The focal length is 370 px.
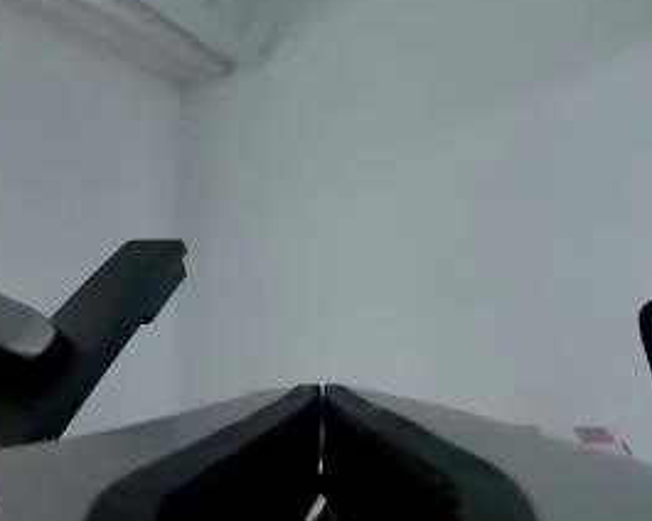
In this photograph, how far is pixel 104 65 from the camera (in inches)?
52.82

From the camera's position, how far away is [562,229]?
3.782 ft

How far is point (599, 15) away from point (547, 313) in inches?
43.99

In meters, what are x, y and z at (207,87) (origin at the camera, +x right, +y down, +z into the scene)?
(-0.617, -0.884, 1.728)

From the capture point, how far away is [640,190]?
3.386 ft

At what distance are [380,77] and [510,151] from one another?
59.2 centimetres

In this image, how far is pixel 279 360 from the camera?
5.286ft

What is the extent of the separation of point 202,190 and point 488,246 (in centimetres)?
130.8

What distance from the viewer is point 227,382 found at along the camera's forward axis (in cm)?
173.1

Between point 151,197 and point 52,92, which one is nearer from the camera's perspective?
point 52,92

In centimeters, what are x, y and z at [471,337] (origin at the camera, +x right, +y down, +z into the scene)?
(51.6, 28.6, 129.5)

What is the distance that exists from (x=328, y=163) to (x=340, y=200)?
165 mm

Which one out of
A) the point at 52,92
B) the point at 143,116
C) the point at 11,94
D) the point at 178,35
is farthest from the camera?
the point at 143,116

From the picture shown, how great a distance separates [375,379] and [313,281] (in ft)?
1.504

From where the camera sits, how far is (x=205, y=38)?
141.8 centimetres

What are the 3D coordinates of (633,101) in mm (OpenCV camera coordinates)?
(1089, -515, 1007)

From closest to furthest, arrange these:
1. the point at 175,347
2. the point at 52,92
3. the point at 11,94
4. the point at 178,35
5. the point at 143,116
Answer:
the point at 11,94, the point at 52,92, the point at 178,35, the point at 143,116, the point at 175,347

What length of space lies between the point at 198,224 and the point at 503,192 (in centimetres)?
136.7

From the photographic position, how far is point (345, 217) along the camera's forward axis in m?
1.461

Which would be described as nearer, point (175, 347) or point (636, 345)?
point (636, 345)

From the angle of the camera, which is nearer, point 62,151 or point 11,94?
point 11,94

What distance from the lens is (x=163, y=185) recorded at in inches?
67.81

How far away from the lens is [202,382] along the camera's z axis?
70.52 inches
